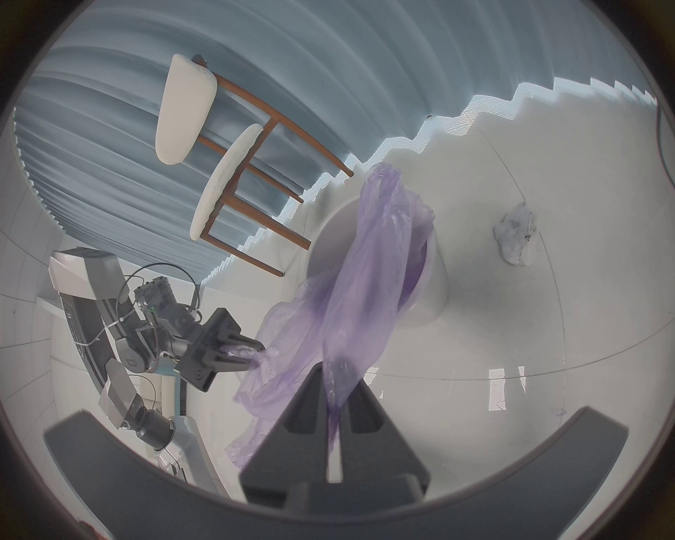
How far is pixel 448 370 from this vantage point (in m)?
0.315

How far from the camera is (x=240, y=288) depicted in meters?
1.218

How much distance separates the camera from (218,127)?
1.770ft

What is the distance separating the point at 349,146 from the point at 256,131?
1.136 feet

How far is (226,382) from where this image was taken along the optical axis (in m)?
0.966

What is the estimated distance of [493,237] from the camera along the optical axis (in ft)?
1.067

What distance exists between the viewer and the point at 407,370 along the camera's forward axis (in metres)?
0.371

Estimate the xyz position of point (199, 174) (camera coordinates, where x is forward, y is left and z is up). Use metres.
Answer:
(0.721, 0.706, 0.491)

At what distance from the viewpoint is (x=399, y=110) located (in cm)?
44.1

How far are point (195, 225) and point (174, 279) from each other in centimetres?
334.5

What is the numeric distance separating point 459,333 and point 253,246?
131.0cm

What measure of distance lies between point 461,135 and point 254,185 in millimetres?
944

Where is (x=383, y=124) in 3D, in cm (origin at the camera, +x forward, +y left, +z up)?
(54.9, -16.7, 53.6)

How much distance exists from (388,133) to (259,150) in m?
0.548

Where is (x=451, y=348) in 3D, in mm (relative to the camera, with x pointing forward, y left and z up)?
(326, -237, -161)

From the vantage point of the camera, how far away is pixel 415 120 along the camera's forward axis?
485 mm

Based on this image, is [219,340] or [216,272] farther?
[216,272]

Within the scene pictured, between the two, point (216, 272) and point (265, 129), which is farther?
point (216, 272)

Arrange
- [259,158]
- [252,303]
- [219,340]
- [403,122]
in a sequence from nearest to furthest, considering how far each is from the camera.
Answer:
1. [219,340]
2. [403,122]
3. [259,158]
4. [252,303]

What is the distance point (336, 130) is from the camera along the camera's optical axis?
542 mm

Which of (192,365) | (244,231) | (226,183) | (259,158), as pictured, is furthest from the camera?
(244,231)

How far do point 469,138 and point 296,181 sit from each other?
76.2 centimetres

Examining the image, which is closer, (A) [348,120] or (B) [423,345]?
(B) [423,345]
